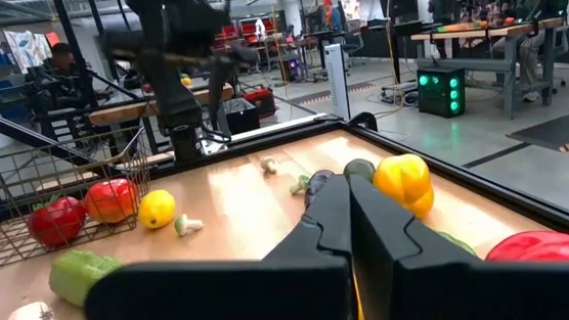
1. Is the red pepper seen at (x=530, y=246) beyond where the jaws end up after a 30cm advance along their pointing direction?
Nope.
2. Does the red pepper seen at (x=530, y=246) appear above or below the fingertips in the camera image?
Below.
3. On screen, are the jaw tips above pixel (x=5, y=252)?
Yep.
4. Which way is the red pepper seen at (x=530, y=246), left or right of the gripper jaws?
right
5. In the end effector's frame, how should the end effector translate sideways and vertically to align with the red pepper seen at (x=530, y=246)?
Right: 16.5cm and down: 12.0cm.
